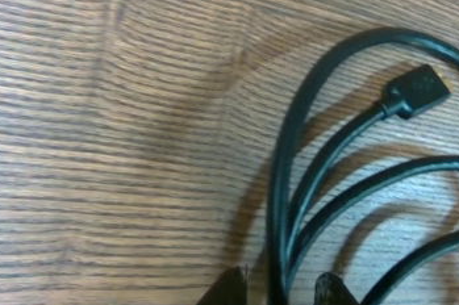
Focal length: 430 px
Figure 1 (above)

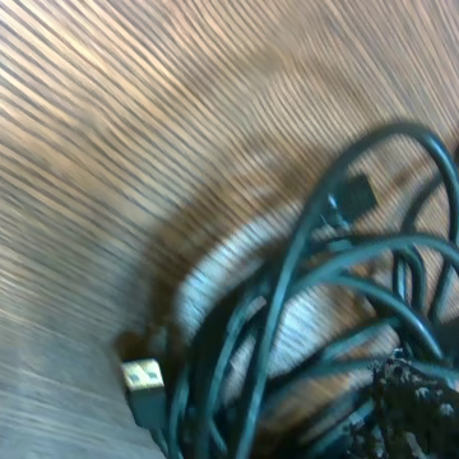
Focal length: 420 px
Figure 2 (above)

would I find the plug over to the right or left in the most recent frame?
Left.
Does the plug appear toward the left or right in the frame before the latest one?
Right.
